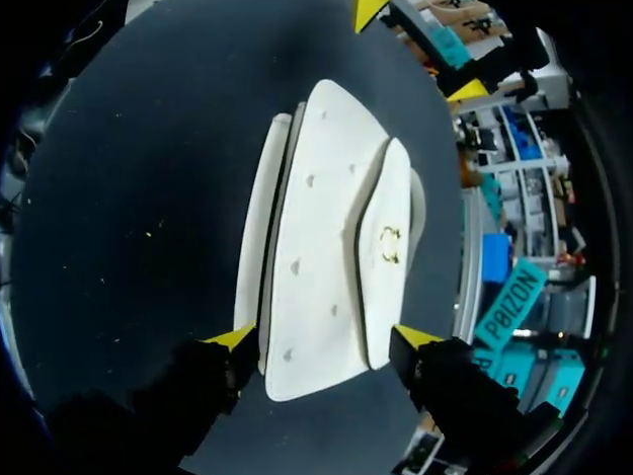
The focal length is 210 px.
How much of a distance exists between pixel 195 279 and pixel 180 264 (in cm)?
1.4

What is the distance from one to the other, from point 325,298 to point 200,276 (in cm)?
8.2

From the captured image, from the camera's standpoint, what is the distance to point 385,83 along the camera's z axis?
0.272 metres

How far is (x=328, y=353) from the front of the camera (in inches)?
4.55

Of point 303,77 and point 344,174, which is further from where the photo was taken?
point 303,77

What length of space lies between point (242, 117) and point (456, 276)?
19.18 inches

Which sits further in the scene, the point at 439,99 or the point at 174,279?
the point at 439,99

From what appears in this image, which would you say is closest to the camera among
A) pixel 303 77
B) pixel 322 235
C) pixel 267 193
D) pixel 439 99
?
pixel 322 235

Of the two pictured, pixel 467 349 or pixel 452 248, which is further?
pixel 452 248

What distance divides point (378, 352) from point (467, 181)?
2.173 meters

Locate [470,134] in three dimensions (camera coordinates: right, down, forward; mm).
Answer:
(1460, -1024, 1500)

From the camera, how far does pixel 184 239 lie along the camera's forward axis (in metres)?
0.119

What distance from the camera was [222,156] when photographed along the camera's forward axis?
0.443ft

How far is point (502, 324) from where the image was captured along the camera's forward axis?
520 mm

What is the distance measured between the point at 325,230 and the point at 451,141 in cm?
54.9

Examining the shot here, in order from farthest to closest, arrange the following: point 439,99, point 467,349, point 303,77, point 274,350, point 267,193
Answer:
point 439,99 > point 303,77 > point 267,193 > point 274,350 > point 467,349

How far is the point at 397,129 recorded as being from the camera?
10.80 inches

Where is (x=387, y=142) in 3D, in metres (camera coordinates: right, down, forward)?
(0.060, -0.082, 0.164)

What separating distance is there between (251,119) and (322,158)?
0.079m

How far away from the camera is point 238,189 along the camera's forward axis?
14.3cm

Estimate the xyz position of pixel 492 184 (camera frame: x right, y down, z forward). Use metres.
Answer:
(1.784, -0.570, 1.601)

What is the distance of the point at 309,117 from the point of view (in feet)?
0.376

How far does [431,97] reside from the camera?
40.9 cm
